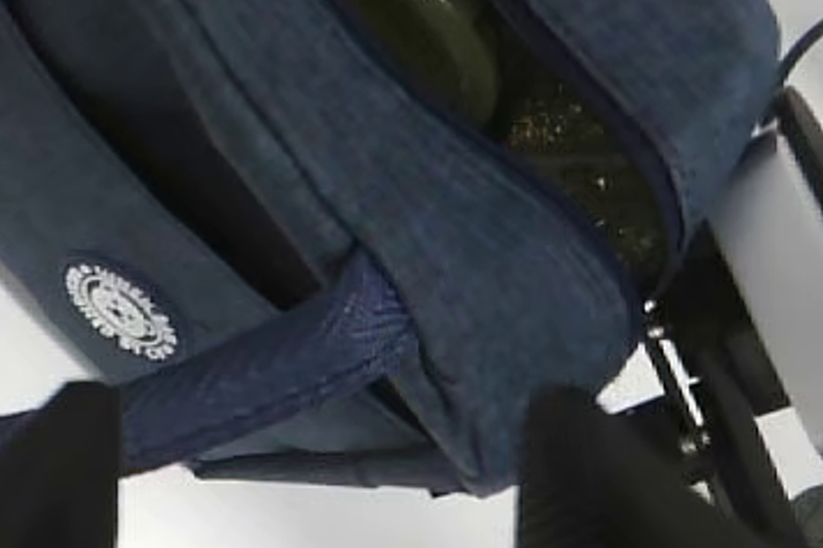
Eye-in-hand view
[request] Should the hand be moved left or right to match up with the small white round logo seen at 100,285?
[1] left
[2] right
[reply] 1
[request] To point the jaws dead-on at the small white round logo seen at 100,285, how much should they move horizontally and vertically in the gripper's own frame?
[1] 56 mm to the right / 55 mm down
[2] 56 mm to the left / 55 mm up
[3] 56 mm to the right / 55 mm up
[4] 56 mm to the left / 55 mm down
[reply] 4
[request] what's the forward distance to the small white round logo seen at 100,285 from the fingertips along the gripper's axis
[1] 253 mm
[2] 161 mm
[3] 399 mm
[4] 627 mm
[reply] 2
